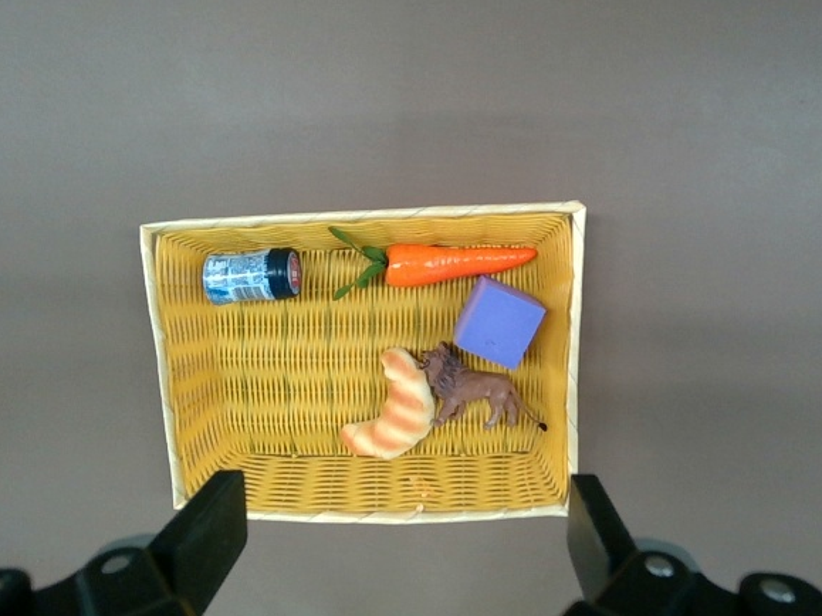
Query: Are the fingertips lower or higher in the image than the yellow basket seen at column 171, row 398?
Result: Lower.
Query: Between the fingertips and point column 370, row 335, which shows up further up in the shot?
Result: Point column 370, row 335.
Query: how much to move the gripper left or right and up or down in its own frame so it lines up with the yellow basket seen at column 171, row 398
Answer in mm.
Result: 245 millimeters to the left, 84 millimeters down.
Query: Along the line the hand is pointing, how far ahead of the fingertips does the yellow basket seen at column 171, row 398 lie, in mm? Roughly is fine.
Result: 340 millimeters.
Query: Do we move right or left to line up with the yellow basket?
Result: Left.
